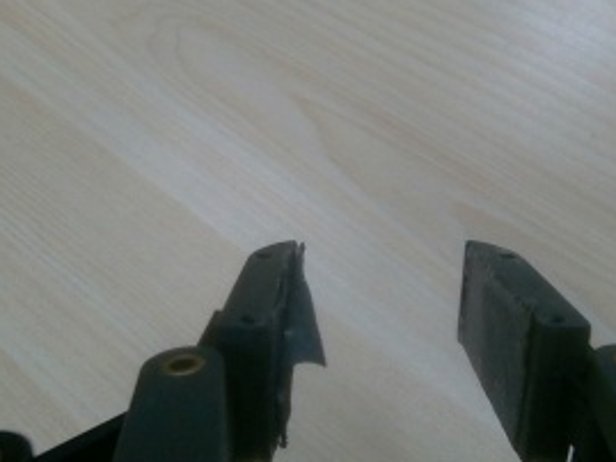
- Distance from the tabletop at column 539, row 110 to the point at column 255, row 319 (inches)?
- 7.5 in.
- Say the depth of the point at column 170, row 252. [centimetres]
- 19.6 cm.
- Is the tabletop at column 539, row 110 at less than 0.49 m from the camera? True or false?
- True.
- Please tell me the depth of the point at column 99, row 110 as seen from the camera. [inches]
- 8.9 in.
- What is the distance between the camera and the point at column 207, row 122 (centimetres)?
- 22.0 cm.
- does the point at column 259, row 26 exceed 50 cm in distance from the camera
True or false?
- False.
